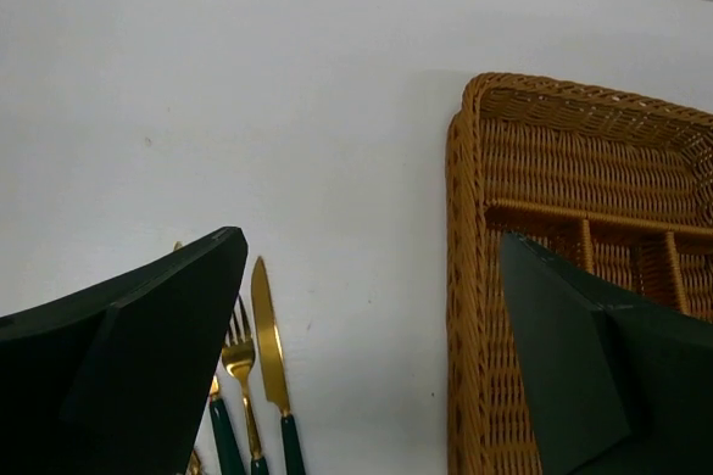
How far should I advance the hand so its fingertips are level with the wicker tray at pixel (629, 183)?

22.6 cm.

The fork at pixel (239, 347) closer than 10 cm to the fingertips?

No.

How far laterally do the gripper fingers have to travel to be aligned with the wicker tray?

24.7 cm right.

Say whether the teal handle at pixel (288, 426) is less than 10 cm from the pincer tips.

No.

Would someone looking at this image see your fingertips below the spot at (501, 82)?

Yes.

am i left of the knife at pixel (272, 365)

No.

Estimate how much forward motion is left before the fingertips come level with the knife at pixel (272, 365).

3.5 cm.

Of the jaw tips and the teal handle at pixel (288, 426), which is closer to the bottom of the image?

The teal handle at pixel (288, 426).

